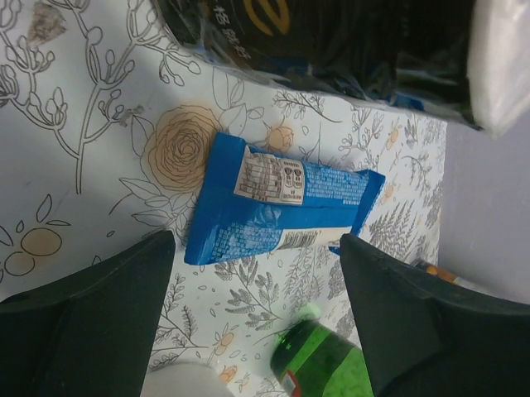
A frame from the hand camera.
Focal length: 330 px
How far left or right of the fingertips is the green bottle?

right by 4.5 cm

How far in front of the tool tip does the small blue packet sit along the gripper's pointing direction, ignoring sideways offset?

1.8 cm

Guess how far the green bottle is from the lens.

24.4 cm

